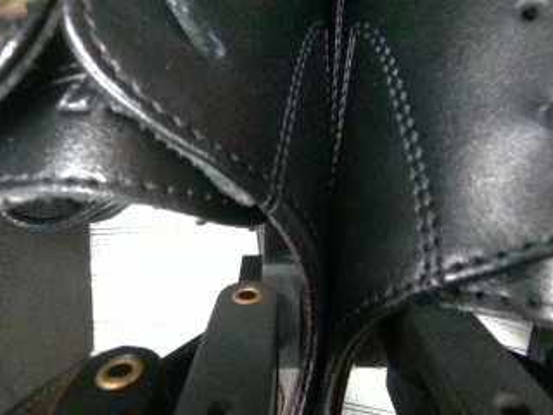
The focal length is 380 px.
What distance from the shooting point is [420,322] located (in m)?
0.065

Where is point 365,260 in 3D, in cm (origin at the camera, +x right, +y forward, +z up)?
(1.6, 6.7, -0.9)

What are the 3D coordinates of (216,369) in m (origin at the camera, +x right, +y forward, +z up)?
(-0.009, 0.055, -0.024)

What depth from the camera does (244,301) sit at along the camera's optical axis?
7.3cm

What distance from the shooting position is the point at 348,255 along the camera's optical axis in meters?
0.071

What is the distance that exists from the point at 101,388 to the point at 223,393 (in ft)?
0.058

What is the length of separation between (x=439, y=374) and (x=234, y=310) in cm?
3.6

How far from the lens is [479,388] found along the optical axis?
0.050m

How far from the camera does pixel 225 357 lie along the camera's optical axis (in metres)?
0.058

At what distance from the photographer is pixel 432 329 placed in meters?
0.063

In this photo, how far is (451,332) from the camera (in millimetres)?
62

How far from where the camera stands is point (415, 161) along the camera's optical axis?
0.063 meters

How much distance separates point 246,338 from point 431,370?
0.097 feet

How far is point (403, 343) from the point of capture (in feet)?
0.219

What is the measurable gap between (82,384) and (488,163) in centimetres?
6.9

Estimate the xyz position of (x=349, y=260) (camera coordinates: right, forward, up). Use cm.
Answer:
(1.4, 7.1, -1.0)
